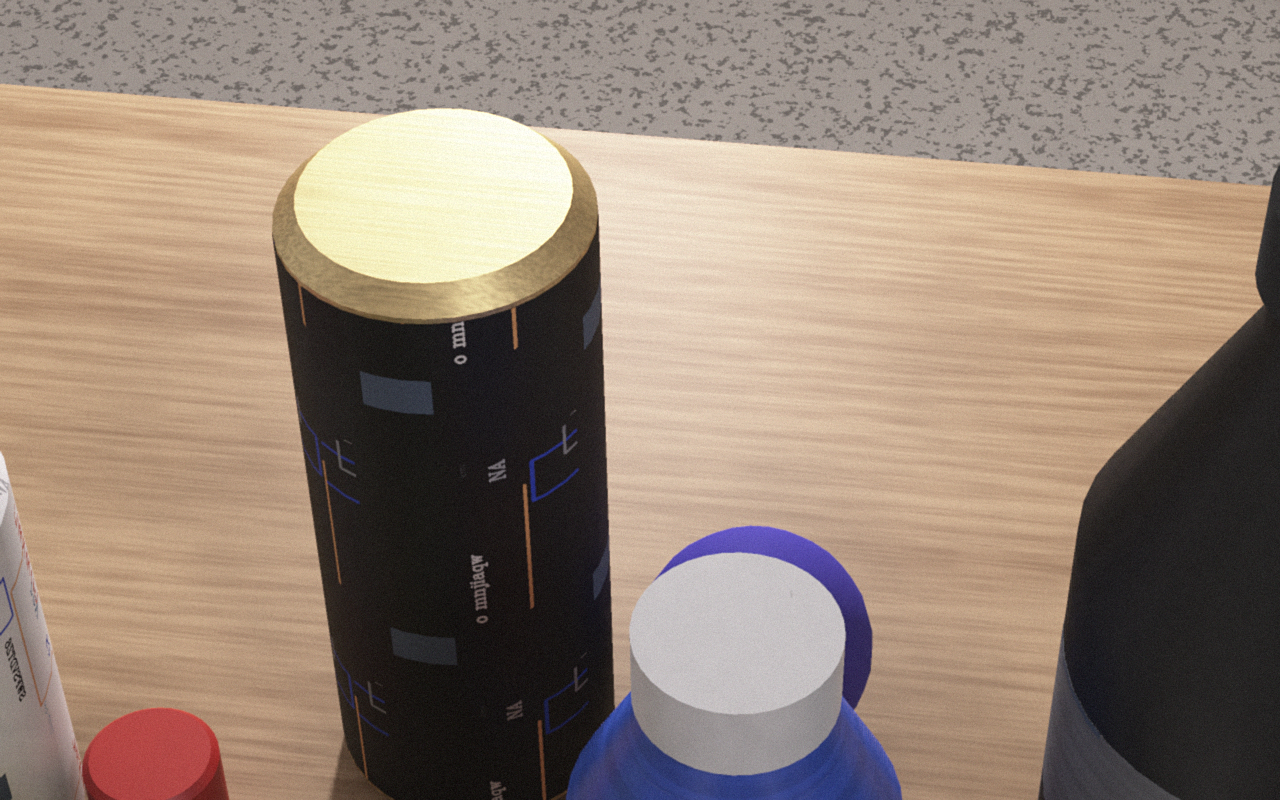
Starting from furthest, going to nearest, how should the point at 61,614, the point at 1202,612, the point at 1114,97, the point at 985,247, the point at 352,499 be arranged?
the point at 1114,97
the point at 985,247
the point at 61,614
the point at 352,499
the point at 1202,612

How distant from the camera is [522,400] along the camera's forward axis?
419mm

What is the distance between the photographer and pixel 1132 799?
1.154ft

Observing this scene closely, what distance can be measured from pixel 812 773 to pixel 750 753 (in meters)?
0.01

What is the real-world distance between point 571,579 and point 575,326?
0.185ft

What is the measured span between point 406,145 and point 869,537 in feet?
0.54

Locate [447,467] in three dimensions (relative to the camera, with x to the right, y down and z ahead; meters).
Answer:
(-0.032, 0.011, 0.424)

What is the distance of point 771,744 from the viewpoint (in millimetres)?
354

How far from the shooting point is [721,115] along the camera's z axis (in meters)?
1.87

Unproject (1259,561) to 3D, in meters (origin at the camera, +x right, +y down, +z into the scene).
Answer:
(0.077, 0.020, 0.323)

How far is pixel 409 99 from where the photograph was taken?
1887 mm

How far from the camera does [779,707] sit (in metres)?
0.35

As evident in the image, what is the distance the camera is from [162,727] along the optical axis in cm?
47.7

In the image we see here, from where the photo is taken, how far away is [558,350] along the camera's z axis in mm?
418

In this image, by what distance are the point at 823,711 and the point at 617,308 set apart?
0.25 m

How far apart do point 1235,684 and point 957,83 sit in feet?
5.23

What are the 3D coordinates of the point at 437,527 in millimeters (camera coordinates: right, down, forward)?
(-34, 21, 433)

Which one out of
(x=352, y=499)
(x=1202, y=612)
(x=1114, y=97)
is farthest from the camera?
(x=1114, y=97)

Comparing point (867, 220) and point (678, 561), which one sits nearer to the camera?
point (678, 561)

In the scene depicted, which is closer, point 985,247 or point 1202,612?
point 1202,612

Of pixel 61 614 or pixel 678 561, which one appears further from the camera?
pixel 61 614

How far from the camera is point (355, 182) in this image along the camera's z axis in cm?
42.1
